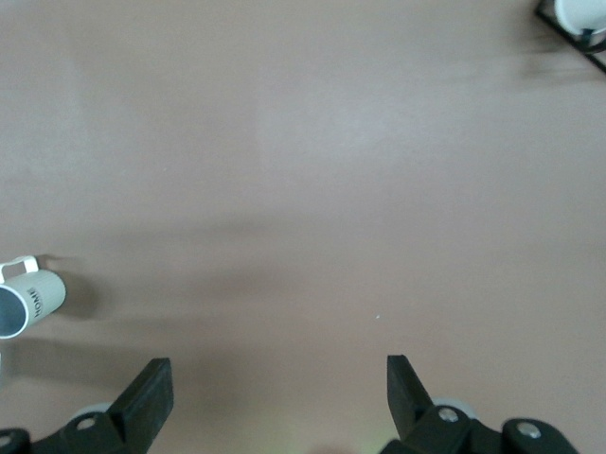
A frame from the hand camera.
Question: Find the distance between the surface at 542,291 and the cup at pixel 28,298. I need it in inches.
Answer: about 32.8 inches

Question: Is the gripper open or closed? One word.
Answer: Open

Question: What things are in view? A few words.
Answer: Mug, black gripper fingers, white object on black frame

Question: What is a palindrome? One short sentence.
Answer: A palindrome is a word or phrase that reads the same forwards and backwards.

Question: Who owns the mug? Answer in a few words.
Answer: Can't tell from the photo

